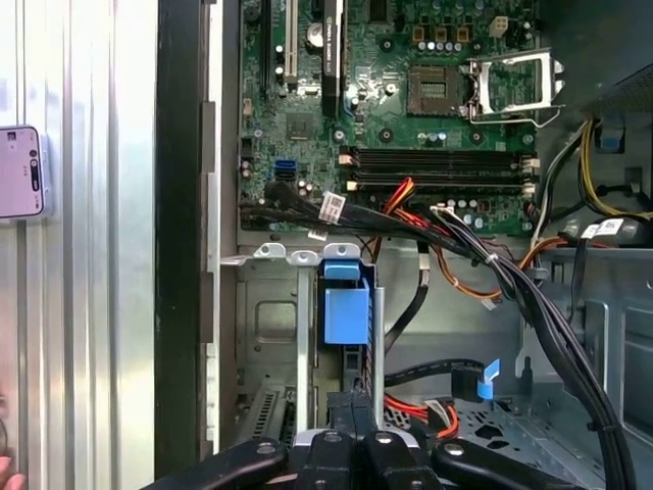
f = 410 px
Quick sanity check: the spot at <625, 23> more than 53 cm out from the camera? no
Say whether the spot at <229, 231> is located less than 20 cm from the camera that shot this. no
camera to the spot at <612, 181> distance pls 34.4 cm
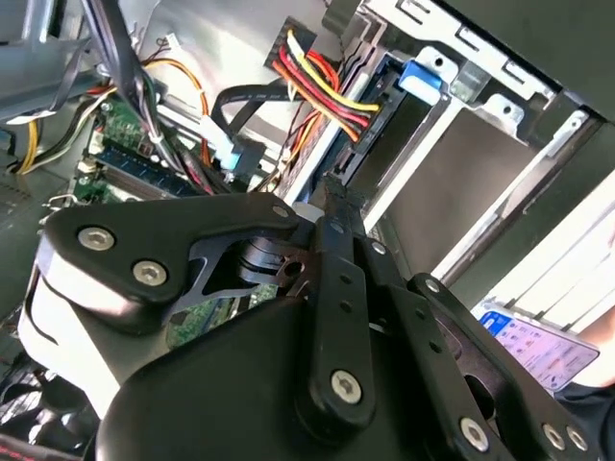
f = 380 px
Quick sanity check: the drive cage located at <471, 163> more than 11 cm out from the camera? yes
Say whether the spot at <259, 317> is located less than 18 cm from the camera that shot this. yes
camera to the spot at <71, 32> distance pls 27.7 cm
